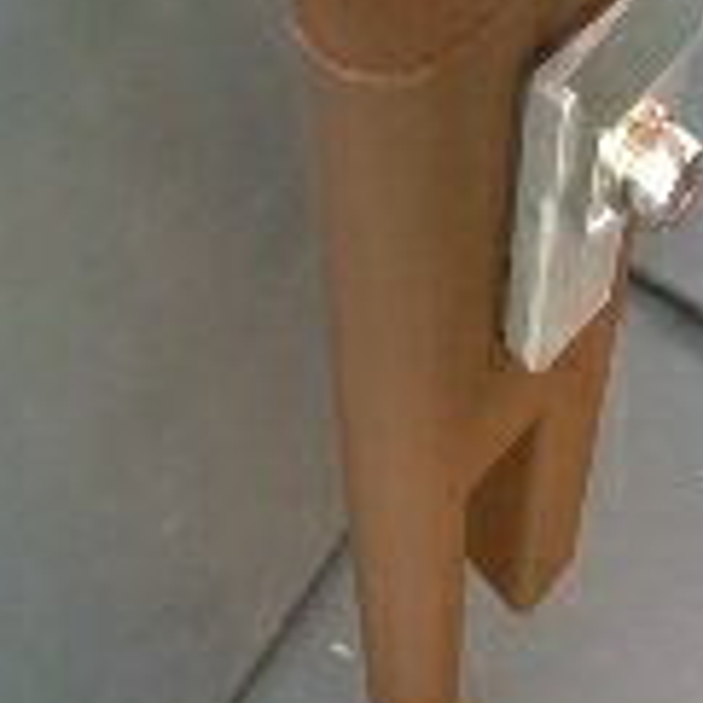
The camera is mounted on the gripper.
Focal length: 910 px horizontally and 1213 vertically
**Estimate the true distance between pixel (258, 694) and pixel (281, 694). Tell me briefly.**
The distance is about 0.008m.

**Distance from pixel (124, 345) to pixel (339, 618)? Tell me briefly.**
Looks like 0.110m.

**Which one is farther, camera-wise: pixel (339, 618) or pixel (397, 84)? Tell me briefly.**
Pixel (339, 618) is the more distant one.

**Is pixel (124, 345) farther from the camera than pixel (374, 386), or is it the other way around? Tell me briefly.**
That's pixel (124, 345).

